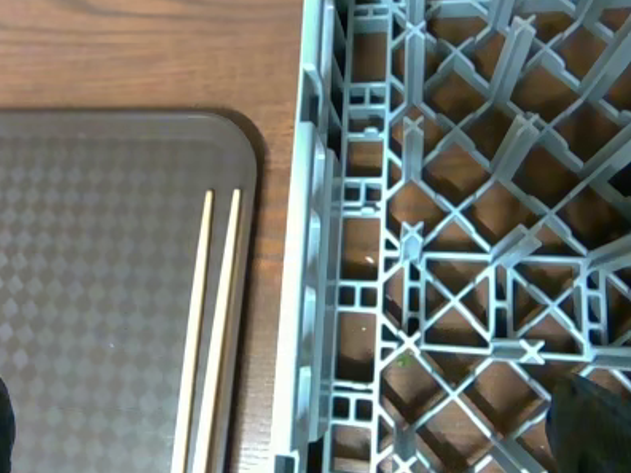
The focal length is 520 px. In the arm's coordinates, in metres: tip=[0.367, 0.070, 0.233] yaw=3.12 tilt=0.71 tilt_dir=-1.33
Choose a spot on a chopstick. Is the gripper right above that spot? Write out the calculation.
Chopstick: at (179, 465)
Where the gripper would land: (370, 381)
Offset right in the image ≈ -0.126 m
Offset up in the image ≈ -0.055 m
Image right, in the arm's axes = (cos(yaw), sin(yaw)) = (cos(3.12), sin(3.12)) = (-1.000, 0.022)
Image up, in the arm's axes = (-sin(yaw), cos(yaw)) = (-0.022, -1.000)
Move = offset right × image right + offset up × image up = -0.126 × (-1.000, 0.022) + (-0.055) × (-0.022, -1.000) = (0.127, 0.052) m
Target = tip + move = (0.367, 0.070) + (0.127, 0.052) = (0.494, 0.122) m
Distance to move = √(0.127² + 0.052²) = 0.137 m
Lined up (within 0.02 m)? 0.137 ≥ 0.02, so no
